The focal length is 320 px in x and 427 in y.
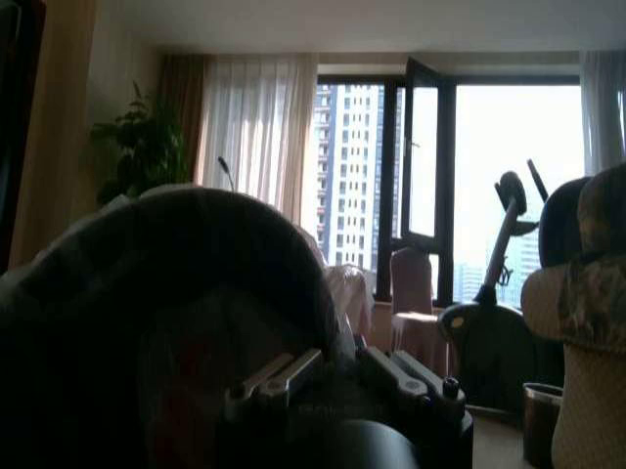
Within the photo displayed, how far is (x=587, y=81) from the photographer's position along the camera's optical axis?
10.134ft

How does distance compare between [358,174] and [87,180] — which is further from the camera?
[358,174]

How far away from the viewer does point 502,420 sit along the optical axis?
195.5 centimetres

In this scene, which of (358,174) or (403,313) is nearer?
(403,313)

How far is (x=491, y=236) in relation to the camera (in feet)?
10.349

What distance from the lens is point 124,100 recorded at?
3.034 m

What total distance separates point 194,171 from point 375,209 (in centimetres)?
196.3

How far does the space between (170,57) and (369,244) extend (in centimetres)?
272.0

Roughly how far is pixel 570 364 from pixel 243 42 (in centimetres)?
336.5

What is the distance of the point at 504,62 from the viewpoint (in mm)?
3227

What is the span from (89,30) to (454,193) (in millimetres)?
3520

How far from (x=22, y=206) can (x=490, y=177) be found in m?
4.177

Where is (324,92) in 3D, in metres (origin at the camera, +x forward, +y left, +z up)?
(3.542, -0.105, 1.241)

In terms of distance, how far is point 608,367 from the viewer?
3.327ft

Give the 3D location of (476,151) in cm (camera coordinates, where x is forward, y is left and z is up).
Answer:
(332.7, -170.4, 70.0)

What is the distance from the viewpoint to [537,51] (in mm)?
3125

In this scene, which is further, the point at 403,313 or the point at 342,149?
the point at 342,149

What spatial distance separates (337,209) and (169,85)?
2143mm

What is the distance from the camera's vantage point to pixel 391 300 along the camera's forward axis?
3.239 m

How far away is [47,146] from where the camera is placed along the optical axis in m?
2.579

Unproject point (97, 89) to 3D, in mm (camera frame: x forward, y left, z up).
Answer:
(2715, 1865, 975)
